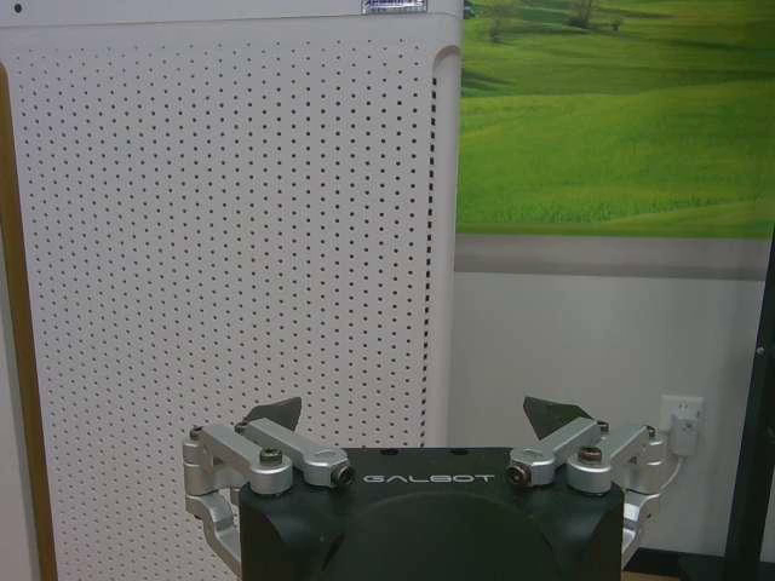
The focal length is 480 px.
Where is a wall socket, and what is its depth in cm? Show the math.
Position in the image: (687, 406)
Endpoints: (660, 413), (702, 413)
Apparent size = 702 - 660 = 42 px
Physical size ≈ 8.5 cm
Distance = focal length · physical size / apparent size = 480 · 8.5 / 42 = 97.1 cm
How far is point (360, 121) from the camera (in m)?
0.518
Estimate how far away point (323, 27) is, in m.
0.506
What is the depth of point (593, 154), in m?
0.977
